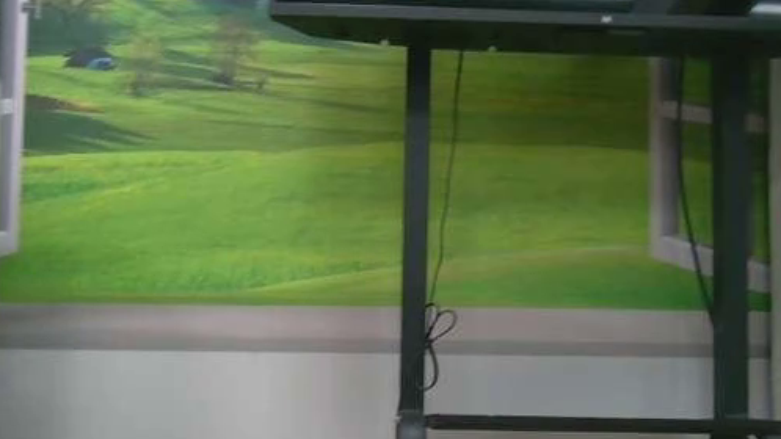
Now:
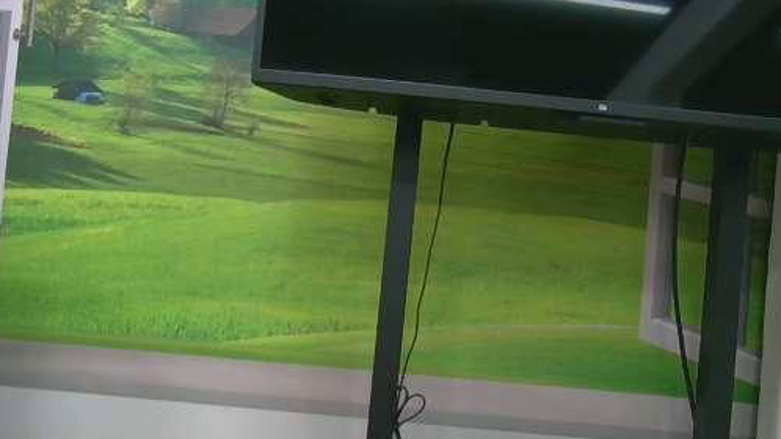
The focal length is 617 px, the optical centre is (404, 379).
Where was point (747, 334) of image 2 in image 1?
[755, 245]
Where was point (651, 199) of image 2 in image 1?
[652, 123]
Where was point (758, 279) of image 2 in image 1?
[761, 192]
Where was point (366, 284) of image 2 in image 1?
[382, 224]
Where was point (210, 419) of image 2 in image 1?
[241, 366]
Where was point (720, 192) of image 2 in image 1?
[720, 104]
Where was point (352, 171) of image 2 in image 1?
[362, 116]
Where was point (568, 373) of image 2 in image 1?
[586, 295]
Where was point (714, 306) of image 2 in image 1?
[723, 212]
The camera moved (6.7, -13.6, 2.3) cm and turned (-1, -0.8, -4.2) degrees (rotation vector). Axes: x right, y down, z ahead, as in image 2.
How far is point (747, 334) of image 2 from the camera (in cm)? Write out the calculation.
Match in image 1: (755, 245)
Lens distortion: small
With the camera's turn undone = (755, 245) rotated by (1, 0.8, 4.2) degrees = (777, 259)
Shift in y = 259 − 334 = -75 px
Pixels from centre = 259 − 379 = -120 px
Depth = (focal length × move down − pixels from centre × move ahead) ÷ shift = (617 × (-13.6) − (-120) × 2.3) ÷ (-75) = (-8391.2 − (-276)) ÷ (-75) = -8115.2 ÷ (-75) = 108.2 cm
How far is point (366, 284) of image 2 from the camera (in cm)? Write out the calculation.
Match in image 1: (382, 224)
Lens distortion: small
With the camera's turn undone = (382, 224) rotated by (1, 0.8, 4.2) degrees = (402, 212)
Shift in y = 212 − 284 = -72 px
Pixels from centre = 212 − 379 = -167 px
Depth = (focal length × move down − pixels from centre × move ahead) ÷ shift = (617 × (-13.6) − (-167) × 2.3) ÷ (-72) = (-8391.2 − (-384.1)) ÷ (-72) = -8007.1 ÷ (-72) = 111.2 cm
